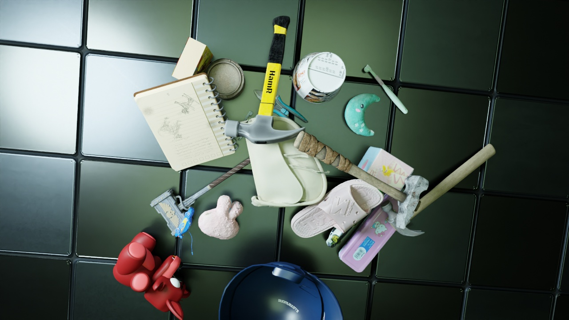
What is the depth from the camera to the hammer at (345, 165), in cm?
88.2
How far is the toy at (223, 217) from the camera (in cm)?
97.8
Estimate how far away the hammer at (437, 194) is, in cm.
101.0
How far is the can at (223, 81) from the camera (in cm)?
94.2
